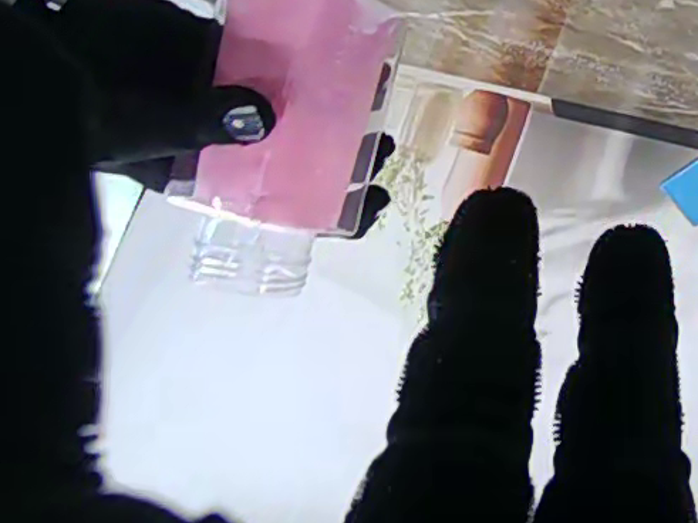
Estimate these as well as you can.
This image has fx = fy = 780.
- how much further back is the point at [361, 404] compared to the point at [577, 54]
- About 450 millimeters
- how much further back is the point at [653, 84] compared to the point at [297, 122]
- About 171 millimeters
- how much further back is the point at [269, 448] compared to the point at [660, 165]
- About 338 millimeters
- Quick one: depth of the point at [290, 421]?
- About 1033 millimeters
